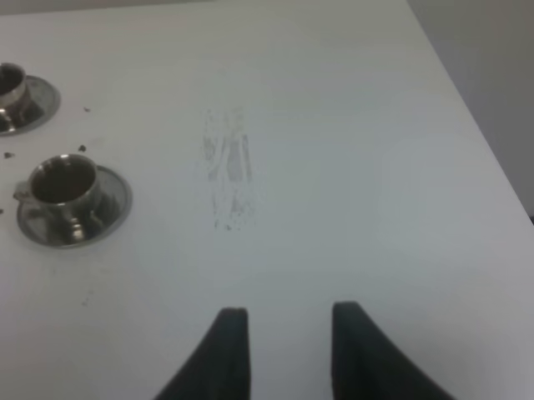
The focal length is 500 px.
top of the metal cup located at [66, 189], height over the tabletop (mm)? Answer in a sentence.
Its top is 44 millimetres up.
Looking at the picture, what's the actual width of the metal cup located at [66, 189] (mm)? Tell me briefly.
61 millimetres or so.
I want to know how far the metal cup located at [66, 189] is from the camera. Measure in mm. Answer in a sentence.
It's about 447 millimetres away.
